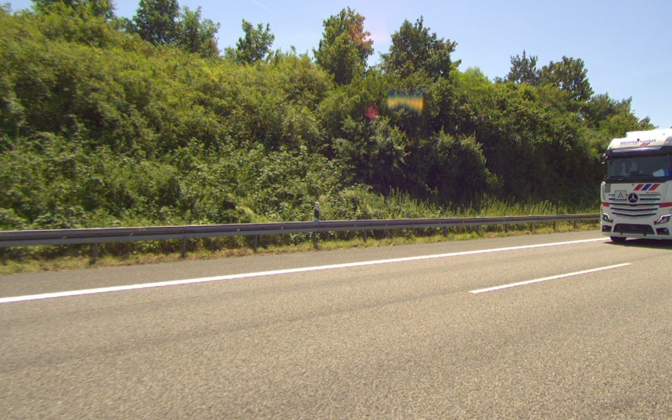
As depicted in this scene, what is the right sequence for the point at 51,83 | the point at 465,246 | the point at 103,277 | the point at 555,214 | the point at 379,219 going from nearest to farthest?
the point at 103,277 < the point at 465,246 < the point at 379,219 < the point at 51,83 < the point at 555,214

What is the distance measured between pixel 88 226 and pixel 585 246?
14.2 meters

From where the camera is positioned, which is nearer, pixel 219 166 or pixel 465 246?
pixel 465 246

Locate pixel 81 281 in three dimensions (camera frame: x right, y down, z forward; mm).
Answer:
(-4302, 1172, 8885)

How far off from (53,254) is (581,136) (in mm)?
30346

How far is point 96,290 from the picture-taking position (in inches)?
322

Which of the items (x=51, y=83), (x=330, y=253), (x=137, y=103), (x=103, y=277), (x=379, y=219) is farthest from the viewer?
(x=137, y=103)

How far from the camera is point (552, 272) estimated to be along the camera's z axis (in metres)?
9.56

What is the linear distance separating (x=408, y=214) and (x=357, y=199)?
2345mm

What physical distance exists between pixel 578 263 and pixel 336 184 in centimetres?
1063

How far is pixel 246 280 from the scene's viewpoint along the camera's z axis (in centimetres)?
901

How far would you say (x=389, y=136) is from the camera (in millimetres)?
22299

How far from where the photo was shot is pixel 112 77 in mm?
18134

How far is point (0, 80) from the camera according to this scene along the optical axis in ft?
53.2

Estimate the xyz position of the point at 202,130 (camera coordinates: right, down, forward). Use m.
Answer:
(-5.07, -2.95, 19.60)

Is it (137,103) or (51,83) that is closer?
(51,83)

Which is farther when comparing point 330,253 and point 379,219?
point 379,219

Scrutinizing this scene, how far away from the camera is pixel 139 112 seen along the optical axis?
19398 mm

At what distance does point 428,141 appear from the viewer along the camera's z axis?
952 inches

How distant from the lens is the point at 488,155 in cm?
2809

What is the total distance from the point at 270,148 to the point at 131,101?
550 centimetres

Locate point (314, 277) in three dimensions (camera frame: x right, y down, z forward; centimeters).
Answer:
(-37, 119, 925)

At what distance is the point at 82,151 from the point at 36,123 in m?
3.06
